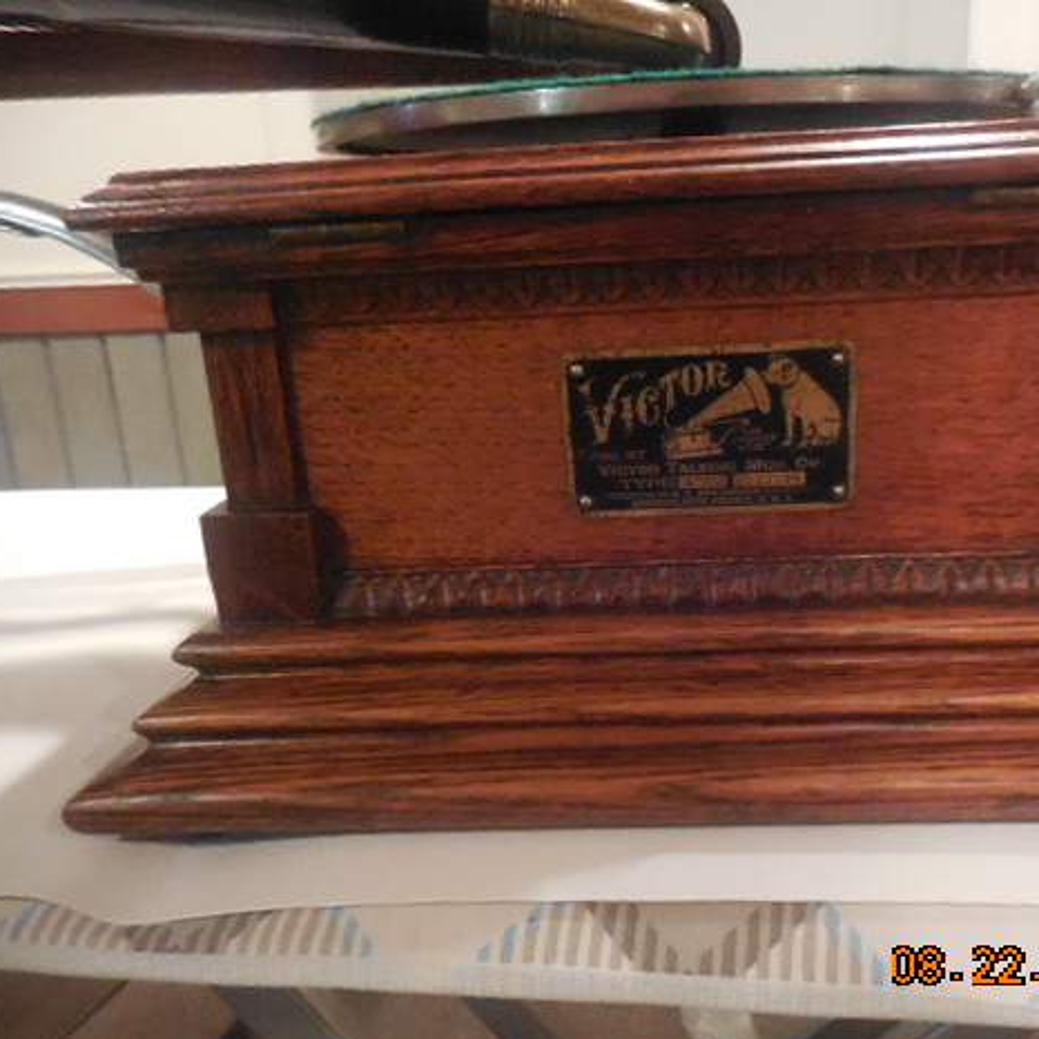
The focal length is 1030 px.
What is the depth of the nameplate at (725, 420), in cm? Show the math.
Edge pixels: (567, 438), (853, 423)
True span ≈ 9.5 cm
Span in the image = √((853 - 567)² + (438 - 423)²) = 286 px
Distance = focal length × true span / span in the image = 1030 × 9.5 / 286 = 34.2 cm
